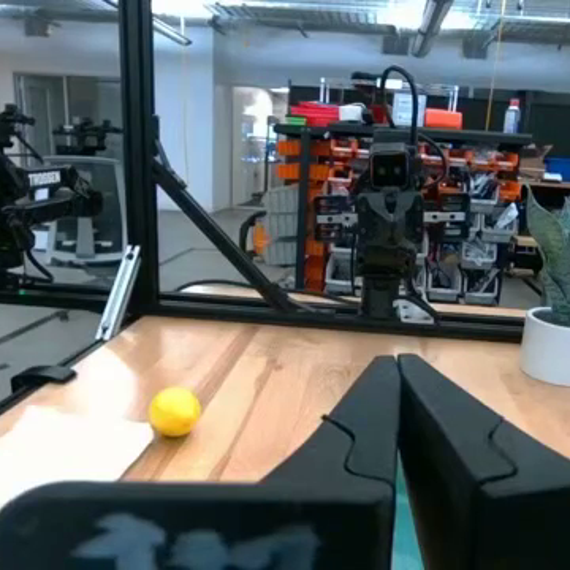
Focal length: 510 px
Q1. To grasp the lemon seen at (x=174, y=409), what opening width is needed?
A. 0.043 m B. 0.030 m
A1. A. 0.043 m

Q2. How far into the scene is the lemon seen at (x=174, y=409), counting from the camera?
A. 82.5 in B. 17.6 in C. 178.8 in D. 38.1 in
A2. B. 17.6 in

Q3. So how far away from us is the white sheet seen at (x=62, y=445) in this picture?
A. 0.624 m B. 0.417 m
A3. B. 0.417 m

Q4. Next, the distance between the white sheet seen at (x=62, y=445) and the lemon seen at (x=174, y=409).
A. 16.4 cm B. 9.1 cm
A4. B. 9.1 cm

